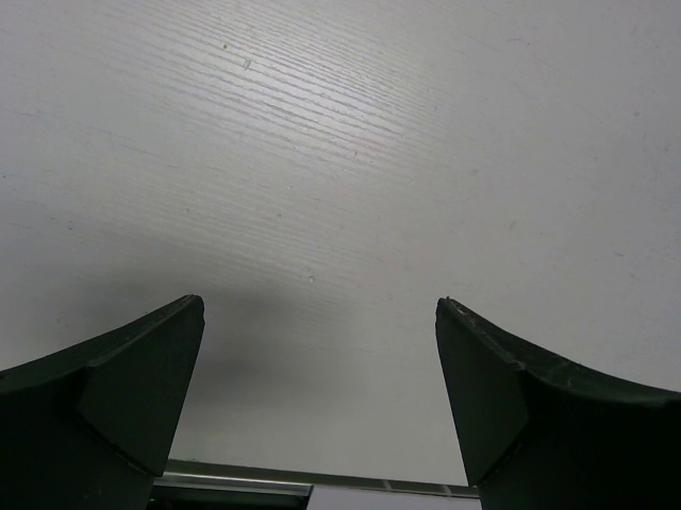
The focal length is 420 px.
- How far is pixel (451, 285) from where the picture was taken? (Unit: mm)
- 281 millimetres from the camera.
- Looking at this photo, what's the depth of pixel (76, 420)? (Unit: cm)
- Looks like 7.8 centimetres.
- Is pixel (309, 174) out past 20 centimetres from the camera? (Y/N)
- Y
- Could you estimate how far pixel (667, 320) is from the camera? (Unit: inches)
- I'd estimate 13.6 inches.
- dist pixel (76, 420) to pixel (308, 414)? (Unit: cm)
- The distance is about 21.2 centimetres.
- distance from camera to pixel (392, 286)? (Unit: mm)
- Roughly 269 millimetres from the viewpoint.
